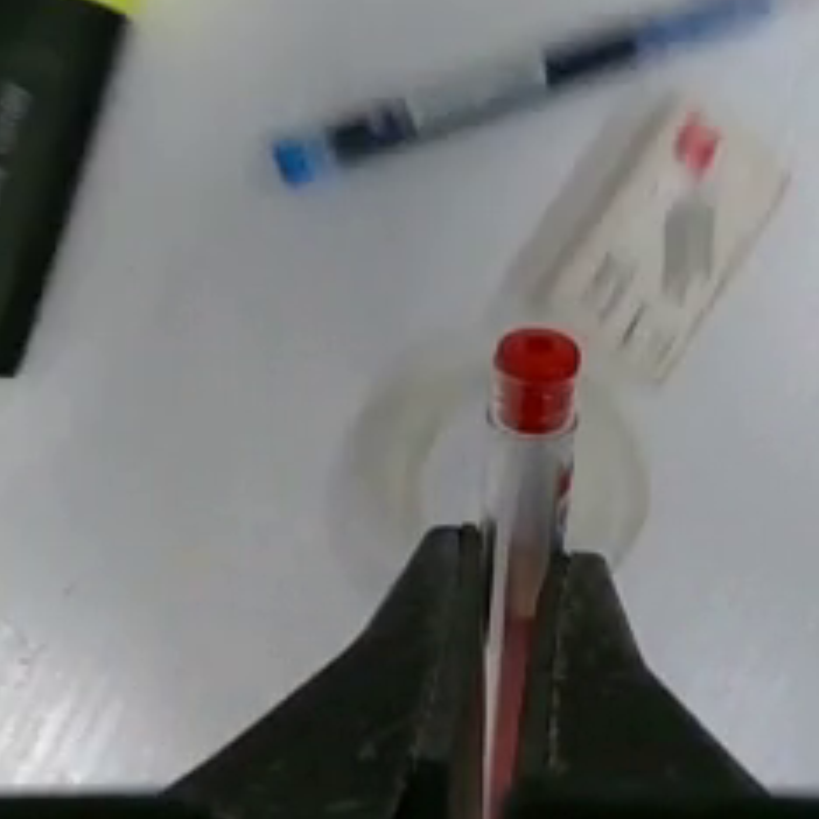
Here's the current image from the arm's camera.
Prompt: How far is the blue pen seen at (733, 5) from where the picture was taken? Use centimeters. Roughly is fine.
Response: Around 29 cm

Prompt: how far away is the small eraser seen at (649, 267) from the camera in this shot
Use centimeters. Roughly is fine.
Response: Around 28 cm

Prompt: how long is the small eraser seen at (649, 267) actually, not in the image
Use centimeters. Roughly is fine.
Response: Around 5 cm

